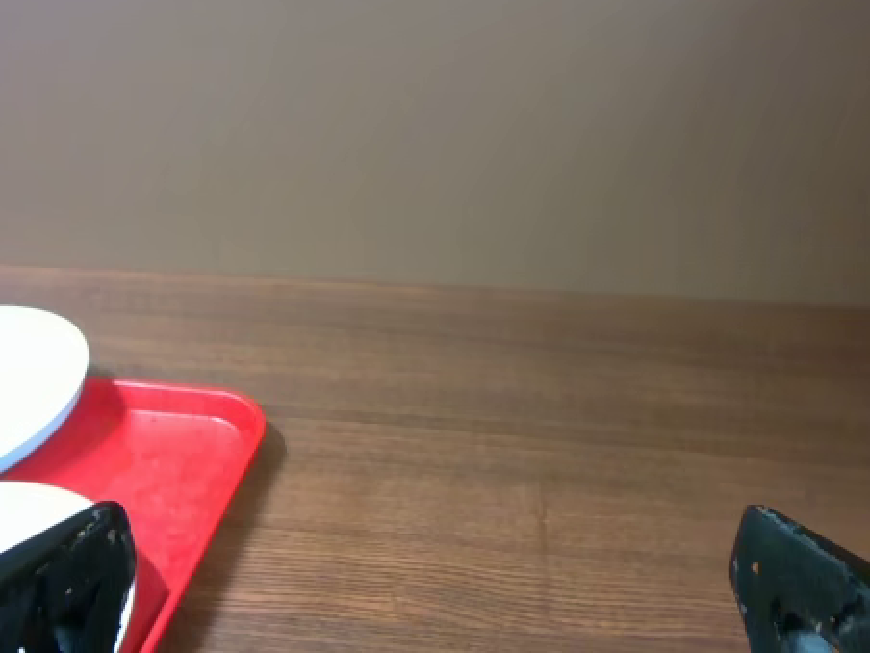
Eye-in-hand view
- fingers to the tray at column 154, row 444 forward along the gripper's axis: 0.245 m
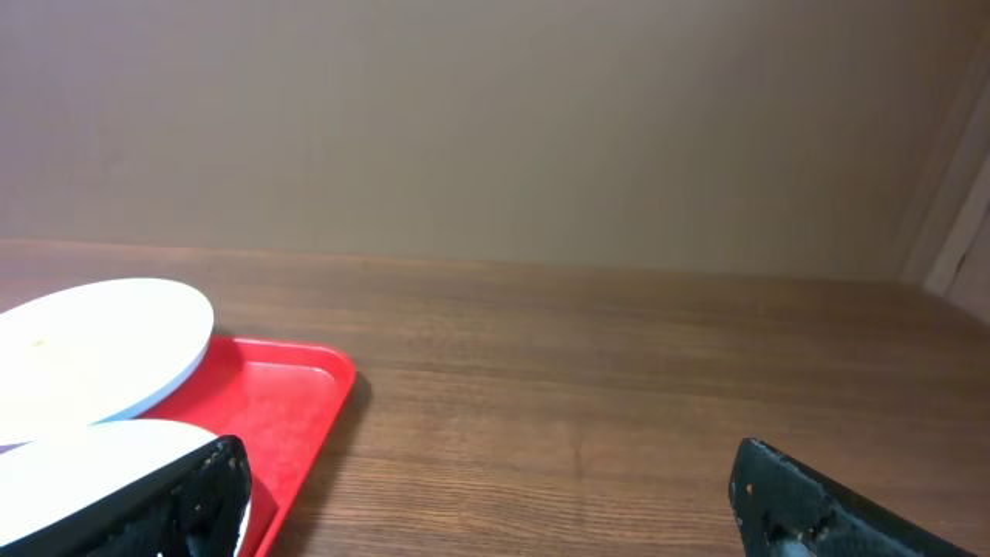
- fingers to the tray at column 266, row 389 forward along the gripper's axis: 0.244 m
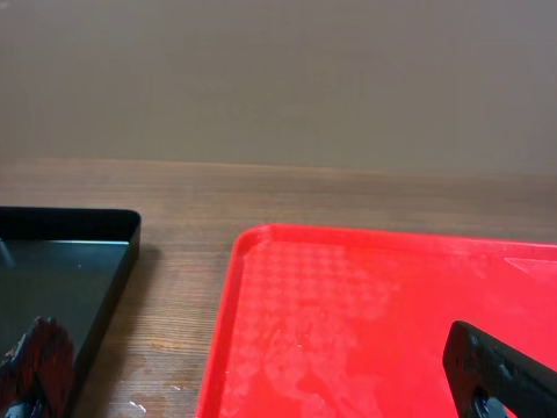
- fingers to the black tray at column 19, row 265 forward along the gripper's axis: 0.238 m
